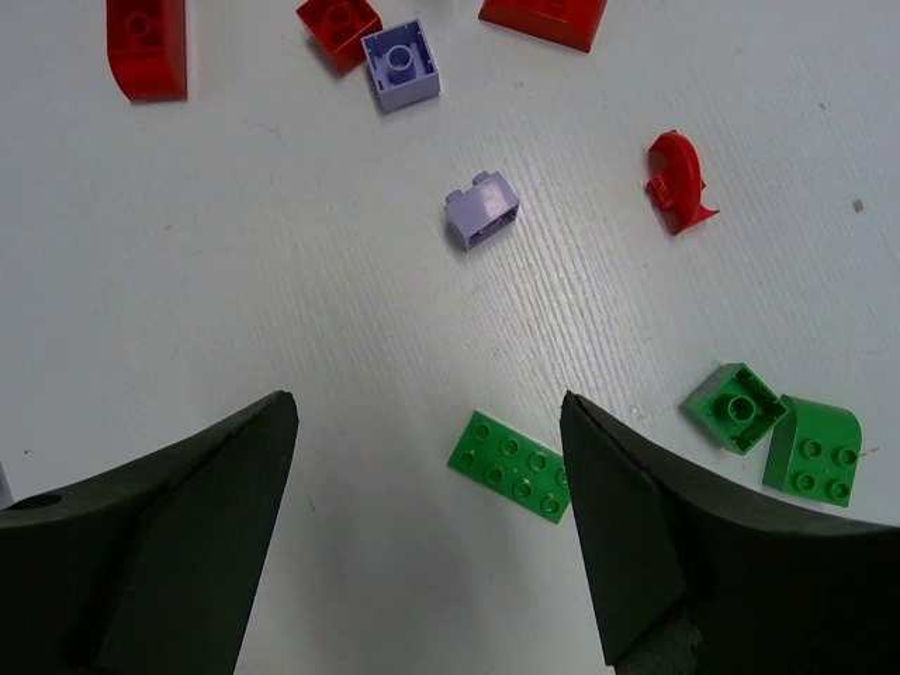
After a quarter turn to the right, which edge would the small red lego at <677, 186> be closer to, the top or bottom?
bottom
Cropping in from just one edge, from which edge, bottom or top, would the purple lego at <398, 55> survive longer than the small red lego at <677, 186>?
bottom
Suppose the left side of the image were blacked out. Would the small red lego at <677, 186> be hidden?
no
